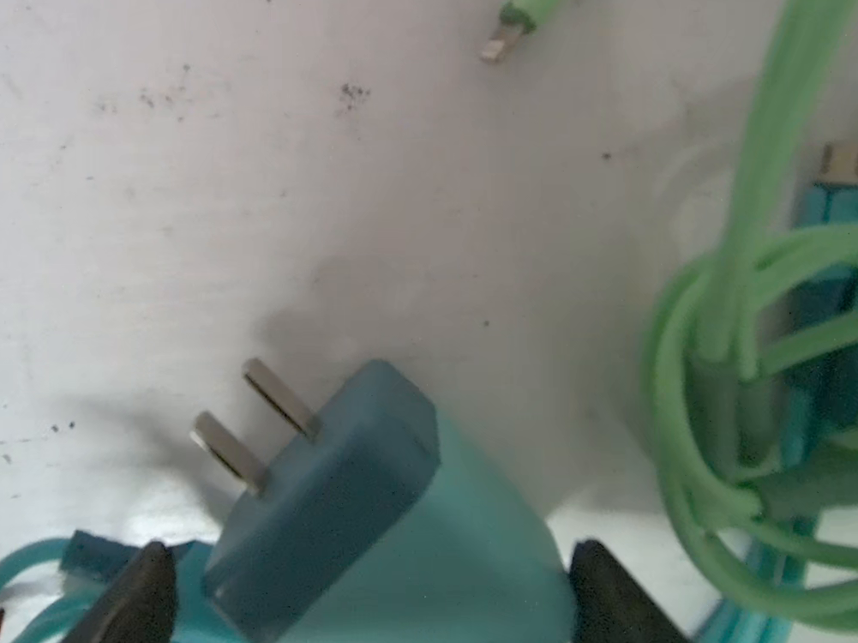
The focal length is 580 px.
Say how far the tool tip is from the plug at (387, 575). 0.6 in.
